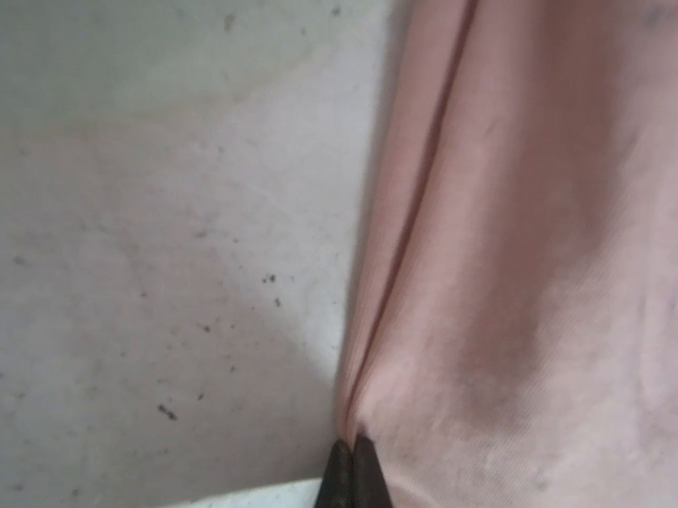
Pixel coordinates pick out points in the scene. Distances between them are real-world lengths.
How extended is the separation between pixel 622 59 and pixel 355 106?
45 millimetres

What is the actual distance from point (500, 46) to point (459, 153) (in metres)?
0.018

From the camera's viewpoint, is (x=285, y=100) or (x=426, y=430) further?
(x=426, y=430)

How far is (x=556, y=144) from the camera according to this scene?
0.211ft

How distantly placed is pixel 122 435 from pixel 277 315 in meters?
0.038

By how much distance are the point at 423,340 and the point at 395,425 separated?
0.93 inches

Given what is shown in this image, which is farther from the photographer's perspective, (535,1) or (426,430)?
(426,430)

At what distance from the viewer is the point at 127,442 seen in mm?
74

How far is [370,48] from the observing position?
63 mm

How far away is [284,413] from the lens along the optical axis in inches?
3.33

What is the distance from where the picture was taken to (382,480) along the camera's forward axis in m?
0.077

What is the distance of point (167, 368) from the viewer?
0.071 m

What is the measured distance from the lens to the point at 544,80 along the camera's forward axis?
0.063 m

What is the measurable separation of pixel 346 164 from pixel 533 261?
0.043m

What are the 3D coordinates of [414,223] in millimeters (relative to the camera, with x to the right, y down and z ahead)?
(16, -6, 75)

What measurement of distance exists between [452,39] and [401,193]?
2.7cm

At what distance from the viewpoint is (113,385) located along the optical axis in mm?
69

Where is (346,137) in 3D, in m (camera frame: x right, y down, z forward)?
(0.002, -0.020, 0.067)

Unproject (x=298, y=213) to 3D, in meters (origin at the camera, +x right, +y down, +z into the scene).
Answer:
(-0.008, -0.007, 0.070)

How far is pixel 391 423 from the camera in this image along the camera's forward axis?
0.090m

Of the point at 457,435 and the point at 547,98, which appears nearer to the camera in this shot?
the point at 547,98
